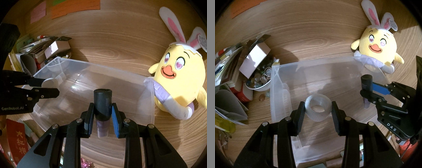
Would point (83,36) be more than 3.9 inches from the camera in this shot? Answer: yes
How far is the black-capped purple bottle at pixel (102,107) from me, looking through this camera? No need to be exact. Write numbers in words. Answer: four inches
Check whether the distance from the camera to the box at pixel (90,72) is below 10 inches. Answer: yes
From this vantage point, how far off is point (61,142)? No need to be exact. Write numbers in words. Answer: two inches
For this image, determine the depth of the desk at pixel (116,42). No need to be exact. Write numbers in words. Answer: nine inches
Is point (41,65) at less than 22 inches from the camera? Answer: yes
